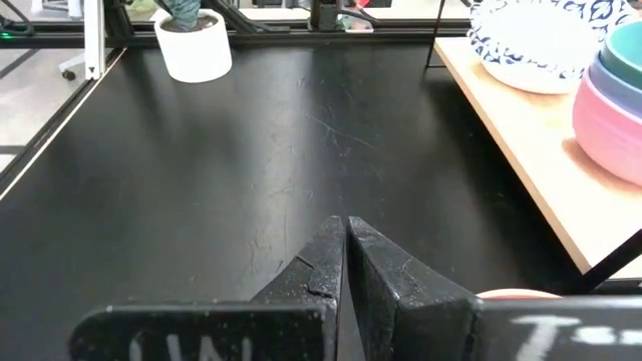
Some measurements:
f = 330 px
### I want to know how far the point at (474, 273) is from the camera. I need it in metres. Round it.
Depth: 0.28 m.

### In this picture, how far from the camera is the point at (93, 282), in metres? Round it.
That's 0.27 m.

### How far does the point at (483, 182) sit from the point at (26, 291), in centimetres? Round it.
I'd say 43 cm.

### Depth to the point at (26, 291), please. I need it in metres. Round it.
Roughly 0.26 m.

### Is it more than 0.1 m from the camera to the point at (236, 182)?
yes

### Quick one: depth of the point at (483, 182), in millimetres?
Depth: 354 mm.

